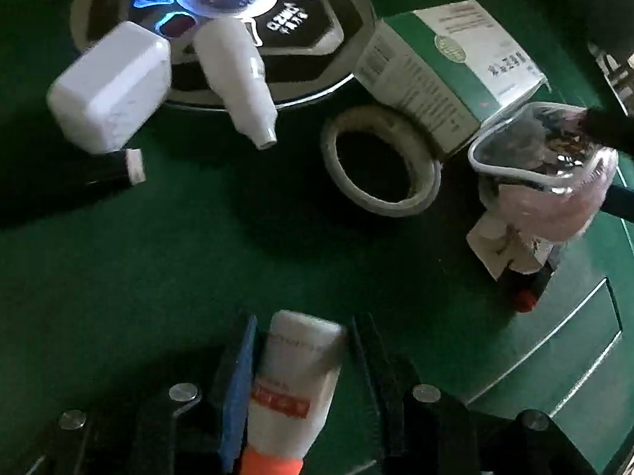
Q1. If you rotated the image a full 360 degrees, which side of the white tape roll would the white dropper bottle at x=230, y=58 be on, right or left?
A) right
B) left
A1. B)

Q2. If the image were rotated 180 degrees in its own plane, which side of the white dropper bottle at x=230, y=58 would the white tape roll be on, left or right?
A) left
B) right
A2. A)

